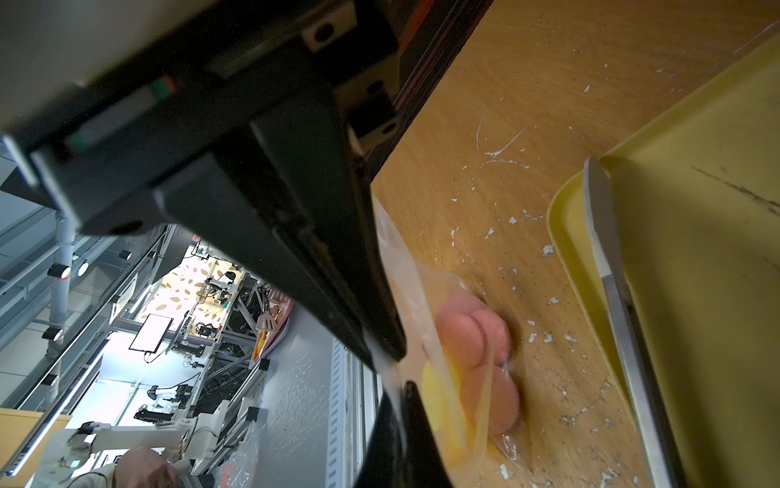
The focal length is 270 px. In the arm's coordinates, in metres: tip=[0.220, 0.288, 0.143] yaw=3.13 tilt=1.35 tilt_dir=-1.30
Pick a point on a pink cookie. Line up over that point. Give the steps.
Pink cookie: at (494, 327)
Where the gripper would land: (579, 446)
Error right in the picture ≈ -0.025 m
Error up in the picture ≈ 0.072 m
Picture right, in the arm's axes = (cos(yaw), sin(yaw)) = (cos(3.13), sin(3.13)) = (-1.000, 0.012)
Picture up, in the arm's axes = (-sin(yaw), cos(yaw)) = (-0.012, -1.000)
Move = error right × picture right + error up × picture up = -0.025 × (-1.000, 0.012) + 0.072 × (-0.012, -1.000) = (0.024, -0.072) m
New position = tip + move = (0.220, 0.288) + (0.024, -0.072) = (0.244, 0.216) m
Length of the move = √(0.024² + (-0.072)²) = 0.076 m
Already lined up (within 0.02 m)? 0.076 ≥ 0.02, so no
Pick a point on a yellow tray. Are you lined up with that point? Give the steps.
Yellow tray: at (694, 171)
Where the gripper would land: (579, 446)
Error right in the picture ≈ 0.120 m
Error up in the picture ≈ 0.111 m
Picture right, in the arm's axes = (cos(yaw), sin(yaw)) = (cos(3.13), sin(3.13)) = (-1.000, 0.012)
Picture up, in the arm's axes = (-sin(yaw), cos(yaw)) = (-0.012, -1.000)
Move = error right × picture right + error up × picture up = 0.120 × (-1.000, 0.012) + 0.111 × (-0.012, -1.000) = (-0.121, -0.110) m
New position = tip + move = (0.220, 0.288) + (-0.121, -0.110) = (0.099, 0.178) m
Length of the move = √((-0.121)² + (-0.110)²) = 0.164 m
Lined up (within 0.02 m)? 0.164 ≥ 0.02, so no
